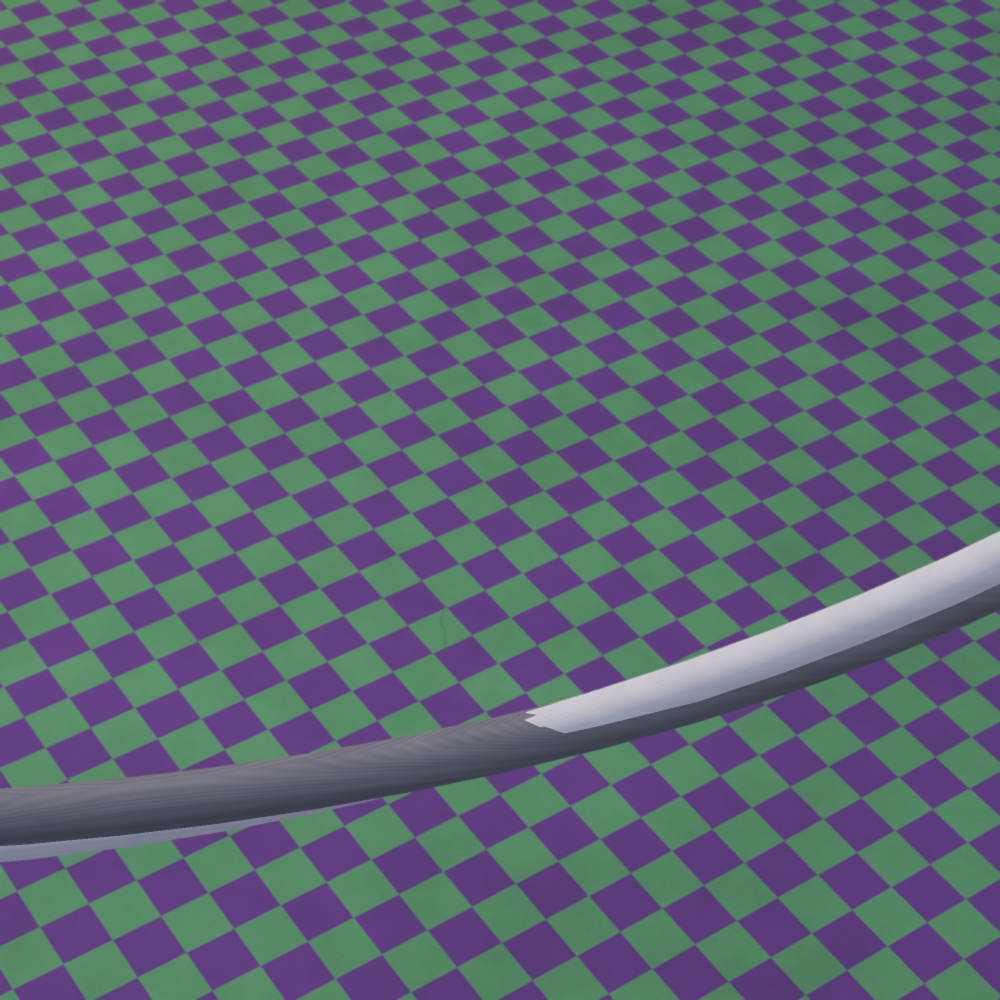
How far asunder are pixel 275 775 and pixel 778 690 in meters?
0.112

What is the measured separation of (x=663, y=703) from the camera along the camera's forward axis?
472 mm

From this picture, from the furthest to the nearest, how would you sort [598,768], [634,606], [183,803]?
1. [634,606]
2. [598,768]
3. [183,803]

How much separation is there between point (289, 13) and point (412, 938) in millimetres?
626

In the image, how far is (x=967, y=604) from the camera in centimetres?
46.6

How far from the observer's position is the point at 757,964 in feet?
2.340

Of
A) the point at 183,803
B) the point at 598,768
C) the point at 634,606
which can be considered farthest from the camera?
the point at 634,606

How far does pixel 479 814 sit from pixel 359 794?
291mm

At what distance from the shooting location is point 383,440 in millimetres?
910

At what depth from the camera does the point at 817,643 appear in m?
0.468

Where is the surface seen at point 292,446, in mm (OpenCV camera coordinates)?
(-87, -23, 905)

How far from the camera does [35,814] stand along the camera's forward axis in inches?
18.17

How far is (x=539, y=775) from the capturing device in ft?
2.534

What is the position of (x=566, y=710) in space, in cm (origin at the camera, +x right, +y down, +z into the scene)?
(1.5, 4.6, 47.4)

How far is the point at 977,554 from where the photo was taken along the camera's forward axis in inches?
18.24

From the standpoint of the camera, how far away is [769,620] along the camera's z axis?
835 millimetres

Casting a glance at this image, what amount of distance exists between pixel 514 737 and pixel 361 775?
35 millimetres

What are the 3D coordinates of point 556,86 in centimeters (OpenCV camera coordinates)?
(3.0, -21.7, 112.9)

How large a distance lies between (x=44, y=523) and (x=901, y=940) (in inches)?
14.79

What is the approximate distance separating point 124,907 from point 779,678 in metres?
0.329

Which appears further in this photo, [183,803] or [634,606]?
[634,606]

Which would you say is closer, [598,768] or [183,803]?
[183,803]

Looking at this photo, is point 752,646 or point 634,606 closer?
point 752,646
